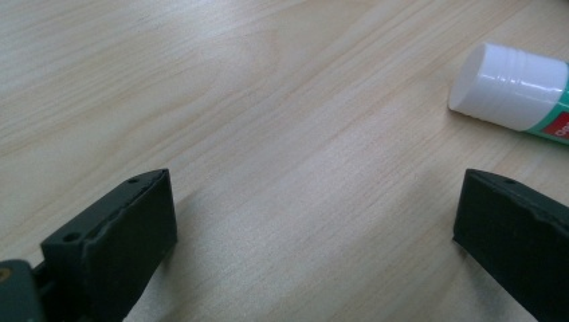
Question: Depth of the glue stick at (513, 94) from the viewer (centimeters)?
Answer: 9.8 cm

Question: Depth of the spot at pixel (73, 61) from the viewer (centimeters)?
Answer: 13.5 cm

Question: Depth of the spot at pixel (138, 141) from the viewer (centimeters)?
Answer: 11.5 cm

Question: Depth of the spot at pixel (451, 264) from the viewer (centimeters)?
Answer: 9.4 cm

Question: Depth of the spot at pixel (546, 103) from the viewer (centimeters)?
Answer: 9.6 cm

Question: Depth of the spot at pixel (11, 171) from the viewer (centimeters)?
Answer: 11.0 cm

